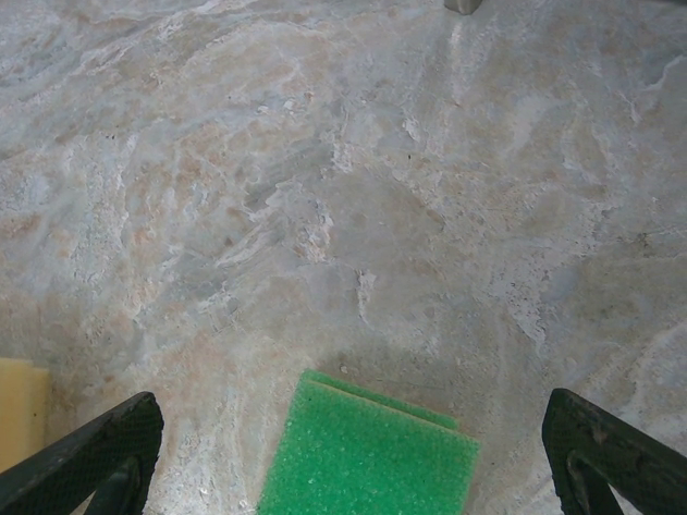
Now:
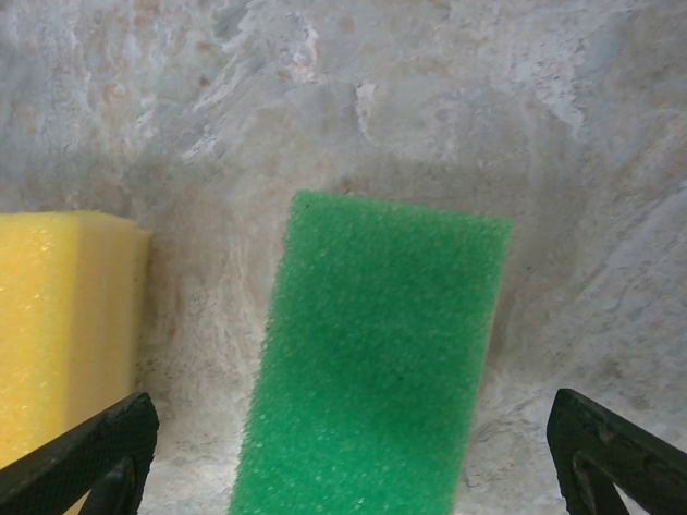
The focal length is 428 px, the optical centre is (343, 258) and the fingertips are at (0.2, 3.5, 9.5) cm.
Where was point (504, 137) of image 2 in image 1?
[480, 342]
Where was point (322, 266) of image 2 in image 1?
[316, 456]
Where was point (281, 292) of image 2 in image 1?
[277, 474]
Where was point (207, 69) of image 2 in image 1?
[233, 232]
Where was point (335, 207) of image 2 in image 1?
[333, 403]
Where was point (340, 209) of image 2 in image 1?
[337, 406]
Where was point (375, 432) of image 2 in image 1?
out of view
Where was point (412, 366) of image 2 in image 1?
out of view
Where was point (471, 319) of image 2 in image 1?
out of view
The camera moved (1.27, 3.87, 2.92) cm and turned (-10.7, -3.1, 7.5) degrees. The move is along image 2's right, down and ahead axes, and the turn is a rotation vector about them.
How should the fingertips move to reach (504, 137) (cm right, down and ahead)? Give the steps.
In image 1: (480, 342)
Lens distortion: small
Without the rotation = (480, 342) rotated by (10.7, 3.1, -7.5) degrees = (508, 242)
Parallax in y = 242 - 137 = 105 px
Pixels from centre = 242 - 258 = -16 px
Depth = (focal length * move down - pixels from centre * move ahead) / parallax = (428 * 3.87 - (-16) * 2.92) / 105 = (1656.36 - (-46.72)) / 105 = 1703.08 / 105 = 16.2 cm
Right of the camera = (x - centre x) * depth / focal length = (504 - 343) * 16.2 / 428 = 6.1 cm
Down from the camera = (y - centre y) * depth / focal length = (137 - 258) * 16.2 / 428 = -4.6 cm
Offset = (right, down, depth) - fingertips = (6.1, -4.6, 16.2) - (0.2, 3.5, 9.5) = (5.9, -8.1, 6.7) cm
Between the fingers? no
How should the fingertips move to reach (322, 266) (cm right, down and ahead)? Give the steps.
In image 1: (316, 456)
Lens distortion: small
Without the rotation = (316, 456) rotated by (10.7, 3.1, -7.5) degrees = (360, 366)
Parallax in y = 366 - 266 = 100 px
Pixels from centre = 366 - 258 = 108 px
Depth = (focal length * move down - pixels from centre * move ahead) / parallax = (428 * 3.87 - 108 * 2.92) / 100 = (1656.36 - 315.36) / 100 = 1341 / 100 = 13.4 cm
Right of the camera = (x - centre x) * depth / focal length = (322 - 343) * 13.4 / 428 = -0.7 cm
Down from the camera = (y - centre y) * depth / focal length = (266 - 258) * 13.4 / 428 = 0.3 cm
Offset = (right, down, depth) - fingertips = (-0.7, 0.3, 13.4) - (0.2, 3.5, 9.5) = (-0.9, -3.2, 3.9) cm
Between the fingers? no
